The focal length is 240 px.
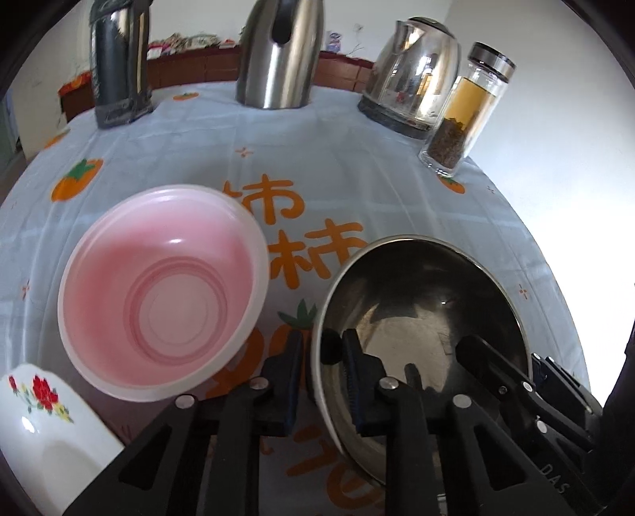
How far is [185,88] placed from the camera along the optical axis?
13.92 inches

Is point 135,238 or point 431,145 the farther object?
point 431,145

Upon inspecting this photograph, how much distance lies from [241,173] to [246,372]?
0.178m

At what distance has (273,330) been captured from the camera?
0.141 metres

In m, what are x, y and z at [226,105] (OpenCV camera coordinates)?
(-0.154, -0.274, 0.307)

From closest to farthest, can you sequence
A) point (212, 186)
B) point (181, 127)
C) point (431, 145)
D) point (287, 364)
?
1. point (287, 364)
2. point (212, 186)
3. point (181, 127)
4. point (431, 145)

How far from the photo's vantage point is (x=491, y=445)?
0.043m

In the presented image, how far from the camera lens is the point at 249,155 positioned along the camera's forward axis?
0.755 feet

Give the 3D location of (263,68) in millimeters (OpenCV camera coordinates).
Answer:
(-85, -308, 261)

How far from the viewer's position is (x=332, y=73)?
1464mm

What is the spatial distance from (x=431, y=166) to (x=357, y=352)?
324 millimetres

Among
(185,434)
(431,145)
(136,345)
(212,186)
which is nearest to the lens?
(185,434)

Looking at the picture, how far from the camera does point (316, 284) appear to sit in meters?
0.163

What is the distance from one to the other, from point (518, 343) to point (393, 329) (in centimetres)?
8.2

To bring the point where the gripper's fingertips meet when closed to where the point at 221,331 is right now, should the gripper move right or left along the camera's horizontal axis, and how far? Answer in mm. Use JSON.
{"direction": "left", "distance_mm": 56}

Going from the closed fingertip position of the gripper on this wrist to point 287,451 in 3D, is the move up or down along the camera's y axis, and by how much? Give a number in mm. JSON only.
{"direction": "down", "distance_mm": 59}

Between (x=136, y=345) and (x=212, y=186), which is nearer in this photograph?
(x=136, y=345)

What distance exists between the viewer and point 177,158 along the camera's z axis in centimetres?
21.1

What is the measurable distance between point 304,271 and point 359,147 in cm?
21.3

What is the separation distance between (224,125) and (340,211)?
21.2cm

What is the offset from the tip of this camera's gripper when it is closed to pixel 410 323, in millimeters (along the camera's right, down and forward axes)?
(59, -3, 17)

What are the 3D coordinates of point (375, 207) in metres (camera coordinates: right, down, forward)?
(0.052, -0.062, 0.222)

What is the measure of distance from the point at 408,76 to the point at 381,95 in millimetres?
64

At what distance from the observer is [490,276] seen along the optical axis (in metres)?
0.121

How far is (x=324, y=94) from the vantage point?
418 millimetres

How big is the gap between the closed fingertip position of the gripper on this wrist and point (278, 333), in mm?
27
